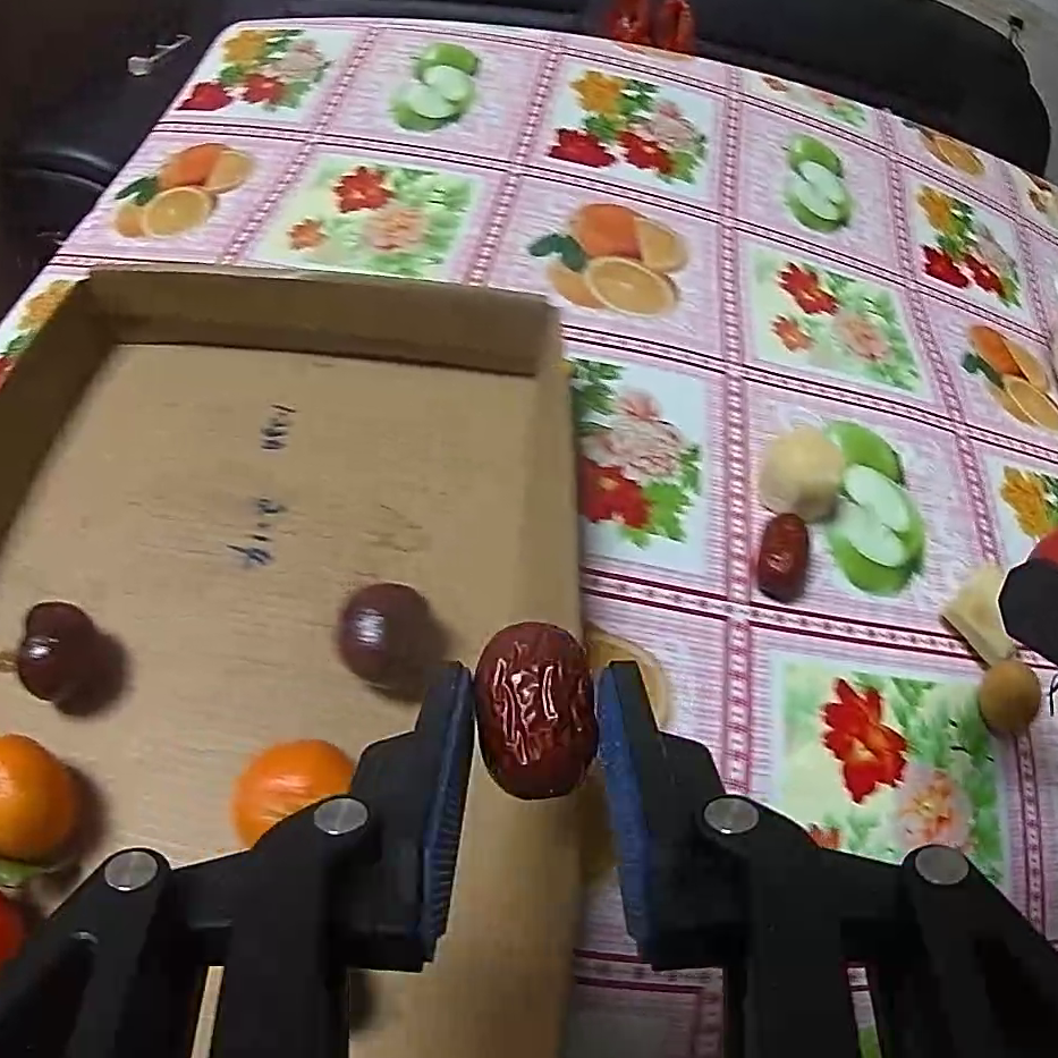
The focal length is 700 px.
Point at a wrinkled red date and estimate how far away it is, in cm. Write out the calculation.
Pixel: (533, 693)
Edges: (525, 623), (544, 798)
Span in pixels = sqrt((544 - 525)^2 + (798 - 623)^2) = 176 px
True span ≈ 3.1 cm
Depth = focal length * true span / span in pixels = 700 * 3.1 / 176 = 12.3 cm
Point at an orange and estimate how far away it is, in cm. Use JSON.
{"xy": [306, 770], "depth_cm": 14.8}
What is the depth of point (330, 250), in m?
0.315
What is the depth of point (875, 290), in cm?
35.8
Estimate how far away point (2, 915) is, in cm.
11.4
